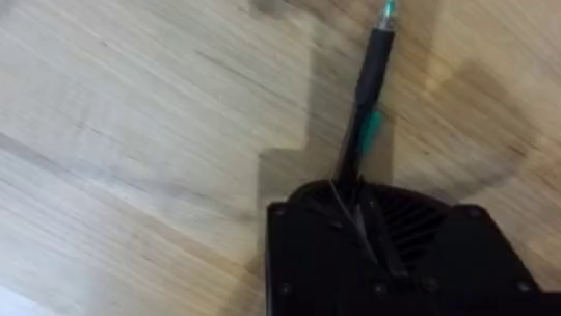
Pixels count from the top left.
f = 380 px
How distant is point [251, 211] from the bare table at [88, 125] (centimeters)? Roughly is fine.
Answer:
About 10 centimeters
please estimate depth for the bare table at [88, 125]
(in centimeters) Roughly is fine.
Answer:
About 19 centimeters
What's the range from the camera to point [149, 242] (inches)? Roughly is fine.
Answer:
About 8 inches
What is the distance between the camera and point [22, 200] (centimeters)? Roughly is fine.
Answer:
About 20 centimeters
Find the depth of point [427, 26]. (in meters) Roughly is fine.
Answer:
About 0.19 meters
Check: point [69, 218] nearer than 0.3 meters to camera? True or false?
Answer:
True
